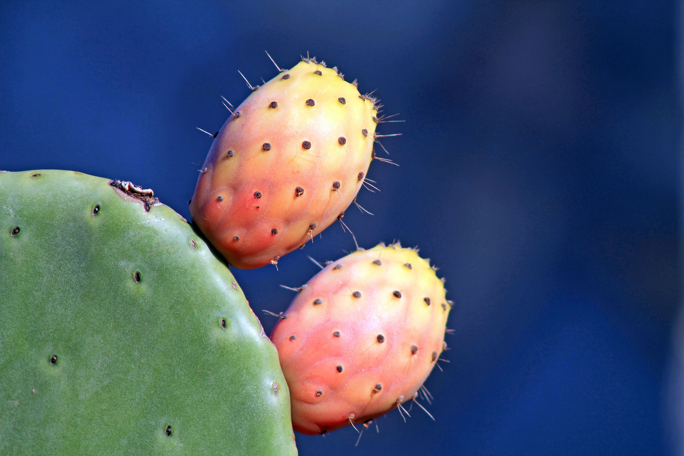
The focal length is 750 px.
[request] What's the span of the prickly pear fruit at pixel (284, 165) along its longest direction? [cm] Digits only.
[reply] 7.0
[request] In the real world, how wide is the prickly pear fruit at pixel (284, 165)? [cm] Digits only.
[reply] 4.9
[request] Camera distance of the prickly pear fruit at pixel (284, 165)? [cm] Digits only.
[reply] 24.3
